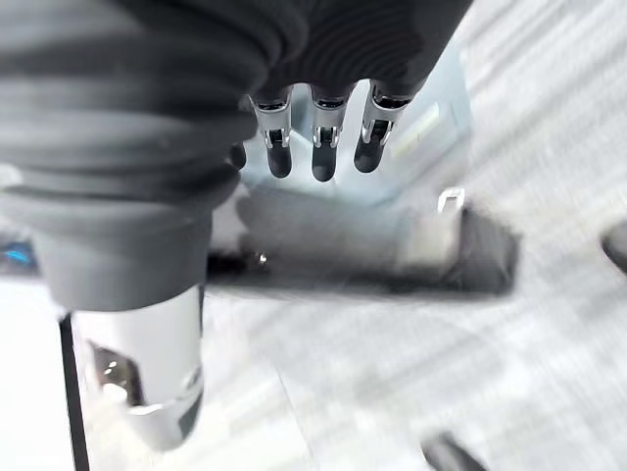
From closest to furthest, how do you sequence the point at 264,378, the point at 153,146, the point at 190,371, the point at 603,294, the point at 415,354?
1. the point at 153,146
2. the point at 190,371
3. the point at 603,294
4. the point at 415,354
5. the point at 264,378

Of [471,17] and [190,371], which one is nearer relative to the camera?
[190,371]

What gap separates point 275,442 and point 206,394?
25.7cm

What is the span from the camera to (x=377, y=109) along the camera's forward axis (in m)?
0.124

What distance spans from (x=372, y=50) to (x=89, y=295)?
8.5 centimetres

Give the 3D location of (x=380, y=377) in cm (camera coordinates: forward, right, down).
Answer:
(59.7, 15.9, 24.7)

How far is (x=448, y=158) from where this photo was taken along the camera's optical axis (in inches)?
22.07

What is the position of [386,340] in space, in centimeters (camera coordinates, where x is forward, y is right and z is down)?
(59.6, 17.1, 17.5)

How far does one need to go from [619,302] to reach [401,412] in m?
0.373

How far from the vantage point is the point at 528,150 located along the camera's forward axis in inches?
19.74

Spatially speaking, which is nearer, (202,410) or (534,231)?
(534,231)

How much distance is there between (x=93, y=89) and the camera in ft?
0.146

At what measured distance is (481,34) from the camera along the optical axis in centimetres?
56.8

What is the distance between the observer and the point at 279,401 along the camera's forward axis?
28.71 inches

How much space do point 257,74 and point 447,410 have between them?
618 millimetres

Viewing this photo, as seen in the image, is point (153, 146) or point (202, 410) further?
point (202, 410)

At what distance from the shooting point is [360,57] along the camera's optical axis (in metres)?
0.072

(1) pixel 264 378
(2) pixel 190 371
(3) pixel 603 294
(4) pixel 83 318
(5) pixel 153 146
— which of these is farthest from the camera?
(1) pixel 264 378

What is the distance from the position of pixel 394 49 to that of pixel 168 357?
0.435ft

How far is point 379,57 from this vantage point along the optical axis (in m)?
0.072

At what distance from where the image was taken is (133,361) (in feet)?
0.407

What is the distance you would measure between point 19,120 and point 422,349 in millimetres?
609

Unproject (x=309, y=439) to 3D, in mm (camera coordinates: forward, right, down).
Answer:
(674, 24, 413)
